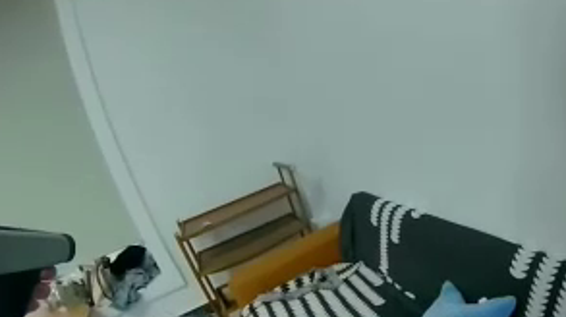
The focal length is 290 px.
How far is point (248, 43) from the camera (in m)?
1.648
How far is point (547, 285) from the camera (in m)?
0.545
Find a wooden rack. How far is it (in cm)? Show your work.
Pixel: (234, 252)
Edge pixels: (198, 282), (308, 217)
Span in pixels = √((308 - 198)² + (282 - 217)²) = 128 px
Actual span ≈ 72.2 cm
Depth = focal length · actual span / span in pixels = 290 · 72.2 / 128 = 163.6 cm
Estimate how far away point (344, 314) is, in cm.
99.9
